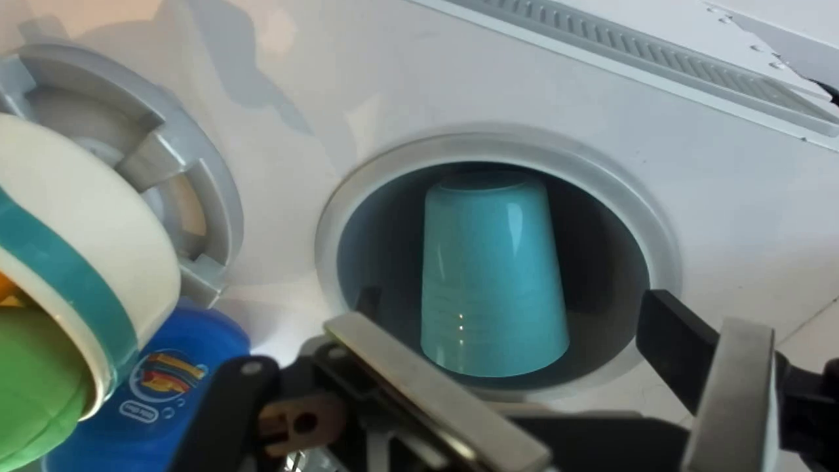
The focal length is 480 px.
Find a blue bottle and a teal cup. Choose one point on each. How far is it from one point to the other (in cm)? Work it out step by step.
Blue bottle: pixel (123, 441), depth ~ 22.1 cm
Teal cup: pixel (493, 335), depth ~ 22.0 cm
Gap in the image plane ~ 17.7 cm
Depth gap = 22.1 - 22.0 = 0.1 cm
Straight-line distance = sqrt(gap in the image plane**2 + depth gap**2) = sqrt(17.7**2 + 0.1**2) = 17.7 cm
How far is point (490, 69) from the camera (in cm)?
15.8
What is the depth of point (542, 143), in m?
0.170
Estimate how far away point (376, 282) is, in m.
0.240
